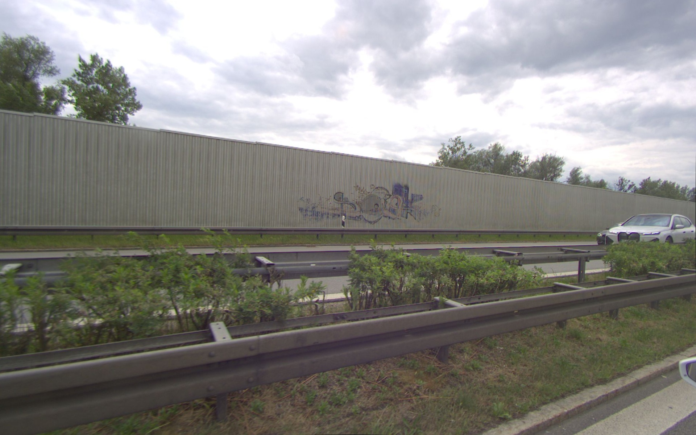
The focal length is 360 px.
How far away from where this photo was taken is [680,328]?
468 centimetres

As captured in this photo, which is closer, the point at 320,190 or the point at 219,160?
the point at 219,160

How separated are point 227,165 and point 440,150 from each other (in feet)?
204

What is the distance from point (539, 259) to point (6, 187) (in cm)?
1671

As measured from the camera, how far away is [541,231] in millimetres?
25813

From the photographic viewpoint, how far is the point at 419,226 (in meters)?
22.3

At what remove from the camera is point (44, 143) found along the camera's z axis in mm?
12904

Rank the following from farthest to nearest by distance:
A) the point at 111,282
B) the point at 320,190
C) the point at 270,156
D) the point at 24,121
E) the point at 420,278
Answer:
the point at 320,190 > the point at 270,156 > the point at 24,121 > the point at 420,278 > the point at 111,282

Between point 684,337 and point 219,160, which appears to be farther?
point 219,160

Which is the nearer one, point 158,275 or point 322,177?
point 158,275

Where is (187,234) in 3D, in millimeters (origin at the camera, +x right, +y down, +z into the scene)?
(-6470, 536, 14180)

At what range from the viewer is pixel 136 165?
14397 millimetres

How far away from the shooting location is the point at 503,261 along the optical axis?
4599mm

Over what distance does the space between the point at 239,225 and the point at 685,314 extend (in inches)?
529

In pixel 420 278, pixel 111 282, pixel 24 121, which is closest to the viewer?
pixel 111 282

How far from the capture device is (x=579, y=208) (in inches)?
1266

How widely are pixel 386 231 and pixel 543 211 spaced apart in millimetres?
17597

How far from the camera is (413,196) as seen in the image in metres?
21.9

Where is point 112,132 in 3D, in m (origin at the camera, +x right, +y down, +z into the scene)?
(-9.31, -3.29, 13.94)

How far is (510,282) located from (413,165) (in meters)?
18.0

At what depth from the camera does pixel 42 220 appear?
512 inches

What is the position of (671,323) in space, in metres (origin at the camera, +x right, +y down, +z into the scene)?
(4.47, 1.39, 4.97)

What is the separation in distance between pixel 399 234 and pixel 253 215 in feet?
25.7
